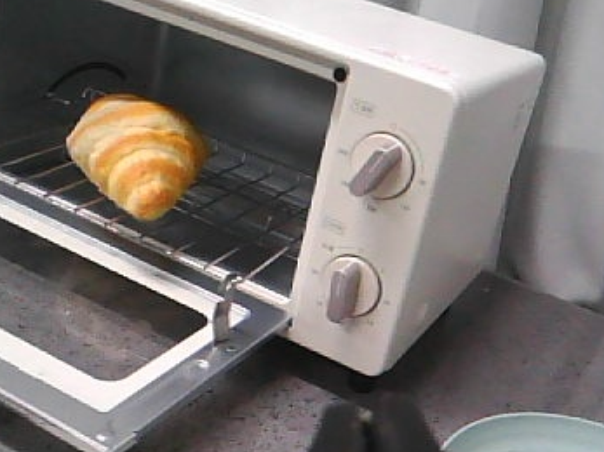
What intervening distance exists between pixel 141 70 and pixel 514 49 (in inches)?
12.44

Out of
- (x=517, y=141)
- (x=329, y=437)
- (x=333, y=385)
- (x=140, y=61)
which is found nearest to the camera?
(x=329, y=437)

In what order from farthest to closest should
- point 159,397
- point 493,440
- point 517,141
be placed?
1. point 517,141
2. point 493,440
3. point 159,397

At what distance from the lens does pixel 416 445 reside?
0.096 m

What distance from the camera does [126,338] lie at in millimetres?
531

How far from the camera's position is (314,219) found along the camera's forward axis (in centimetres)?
49.0

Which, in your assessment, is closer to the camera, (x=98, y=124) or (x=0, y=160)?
(x=98, y=124)

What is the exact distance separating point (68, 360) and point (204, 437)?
95mm

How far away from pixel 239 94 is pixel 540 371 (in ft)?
1.111

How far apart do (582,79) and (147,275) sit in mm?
403

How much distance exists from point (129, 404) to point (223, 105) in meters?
0.375

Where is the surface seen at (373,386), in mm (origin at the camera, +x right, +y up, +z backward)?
(45, -100, -529)

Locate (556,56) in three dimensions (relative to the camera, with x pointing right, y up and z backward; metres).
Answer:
(0.219, 0.146, -0.720)

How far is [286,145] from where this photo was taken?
0.730 meters

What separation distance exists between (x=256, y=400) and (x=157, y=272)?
4.15 inches

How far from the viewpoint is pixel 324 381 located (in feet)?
1.744

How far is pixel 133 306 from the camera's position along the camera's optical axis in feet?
1.860

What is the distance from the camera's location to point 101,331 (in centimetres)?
53.3

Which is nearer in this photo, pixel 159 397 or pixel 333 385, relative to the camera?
pixel 159 397

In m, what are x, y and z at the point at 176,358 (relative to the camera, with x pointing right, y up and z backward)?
(-0.066, -0.071, -0.461)

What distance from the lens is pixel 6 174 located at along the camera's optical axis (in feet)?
2.001

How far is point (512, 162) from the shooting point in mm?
603

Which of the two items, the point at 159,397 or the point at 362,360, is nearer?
the point at 159,397
